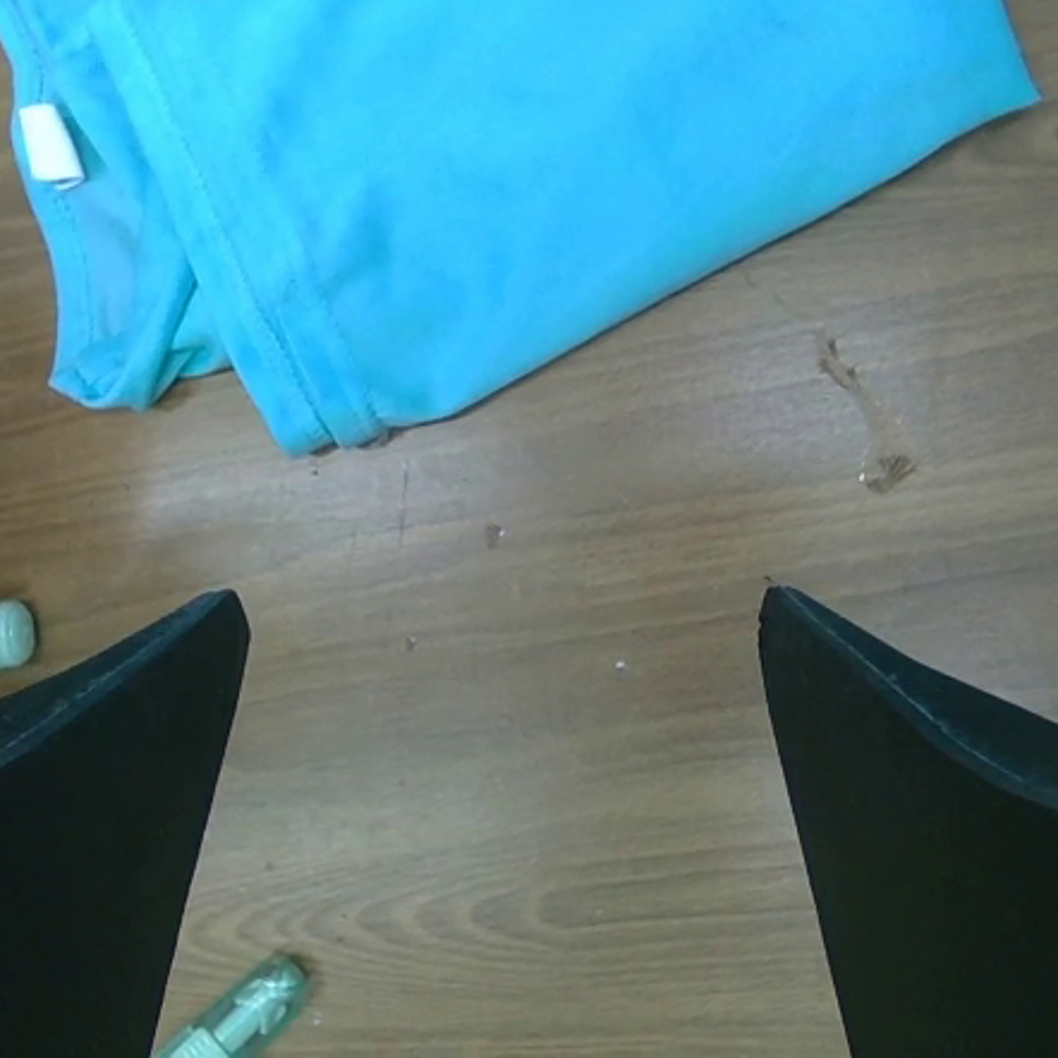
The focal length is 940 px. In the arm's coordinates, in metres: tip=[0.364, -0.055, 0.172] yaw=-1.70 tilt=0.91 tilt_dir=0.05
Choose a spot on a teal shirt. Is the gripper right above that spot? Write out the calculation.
Teal shirt: at (530, 125)
Spot straight below the gripper: (625, 558)
Gap right in the picture ≈ -0.024 m
Gap up in the picture ≈ 0.133 m
Picture right, in the arm's axes = (cos(yaw), sin(yaw)) = (cos(-1.70), sin(-1.70)) = (-0.129, -0.992)
Picture up, in the arm's axes = (-sin(yaw), cos(yaw)) = (0.992, -0.129)
Move = gap right · picture right + gap up · picture up = -0.024 · (-0.129, -0.992) + 0.133 · (0.992, -0.129) = (0.135, 0.007) m
Target = tip + move = (0.364, -0.055) + (0.135, 0.007) = (0.499, -0.048) m
Length of the move = √(0.135² + 0.007²) = 0.135 m
Lined up (within 0.02 m)? 0.135 ≥ 0.02, so no
